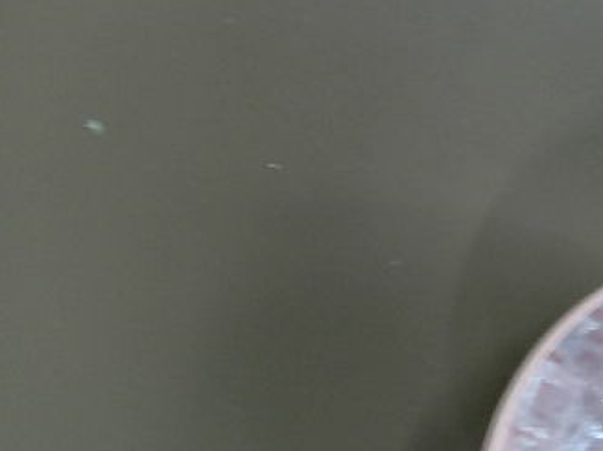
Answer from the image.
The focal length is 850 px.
<question>Quick one: depth of pixel (495, 185) in cm? Format: JSON</question>
<answer>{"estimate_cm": 37.5}</answer>
<question>how far is it pixel (456, 354) to pixel (87, 72)
(in cm) Format: JSON</question>
<answer>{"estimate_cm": 21.0}</answer>
<question>Report the depth value at pixel (465, 179). (in cm) Format: JSON</question>
<answer>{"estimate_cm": 37.7}</answer>
